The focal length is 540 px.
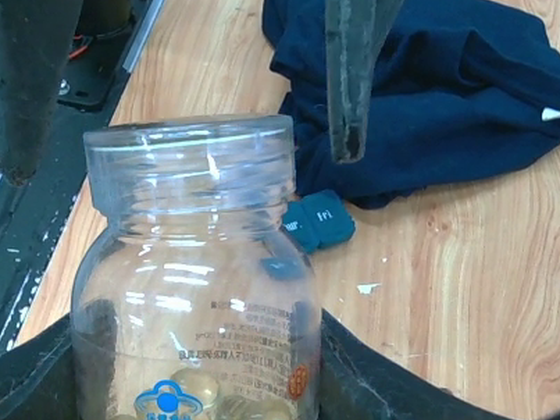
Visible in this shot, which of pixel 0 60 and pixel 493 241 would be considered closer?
pixel 0 60

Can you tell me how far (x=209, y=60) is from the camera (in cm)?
49.6

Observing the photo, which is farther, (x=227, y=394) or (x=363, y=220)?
(x=363, y=220)

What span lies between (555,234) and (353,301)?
17.3 cm

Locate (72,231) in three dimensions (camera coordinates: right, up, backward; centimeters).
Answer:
(-15.4, -1.6, -38.8)

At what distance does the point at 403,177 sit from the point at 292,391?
1.066 feet

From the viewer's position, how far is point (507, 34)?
460 millimetres

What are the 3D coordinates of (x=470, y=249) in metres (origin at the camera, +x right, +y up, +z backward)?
(0.142, -0.030, -0.420)

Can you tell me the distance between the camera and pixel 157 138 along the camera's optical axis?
86 millimetres

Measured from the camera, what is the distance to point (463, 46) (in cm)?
40.7

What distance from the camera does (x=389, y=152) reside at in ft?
1.301

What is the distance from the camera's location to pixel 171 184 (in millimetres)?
86

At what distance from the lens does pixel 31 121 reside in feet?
0.373

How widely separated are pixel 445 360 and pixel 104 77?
0.352 meters

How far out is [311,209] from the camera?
39.4 centimetres

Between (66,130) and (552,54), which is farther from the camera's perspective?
(552,54)

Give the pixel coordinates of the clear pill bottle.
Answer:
[196, 331]
